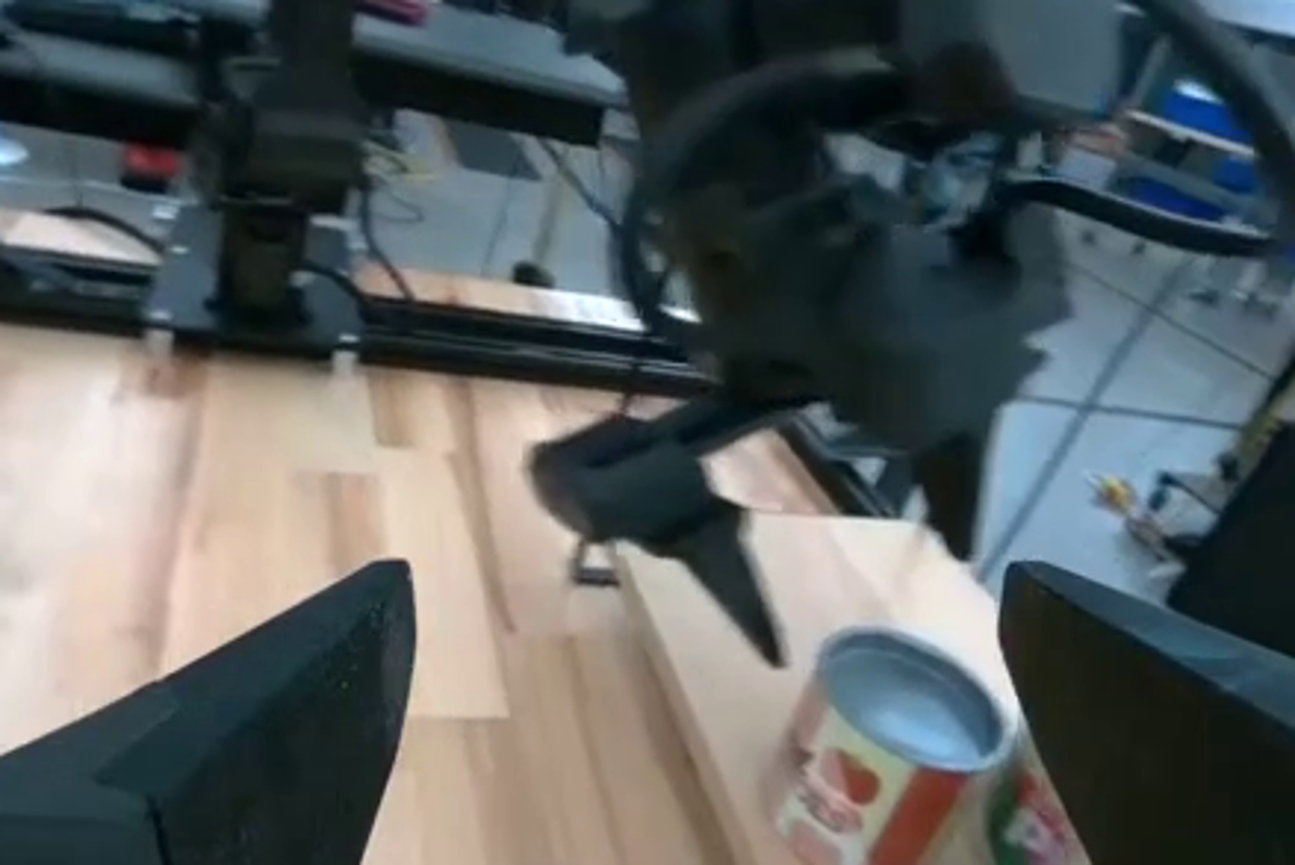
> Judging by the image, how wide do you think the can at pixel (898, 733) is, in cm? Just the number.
5.7
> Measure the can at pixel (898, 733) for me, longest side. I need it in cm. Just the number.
8.2
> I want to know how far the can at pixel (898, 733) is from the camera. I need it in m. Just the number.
0.294
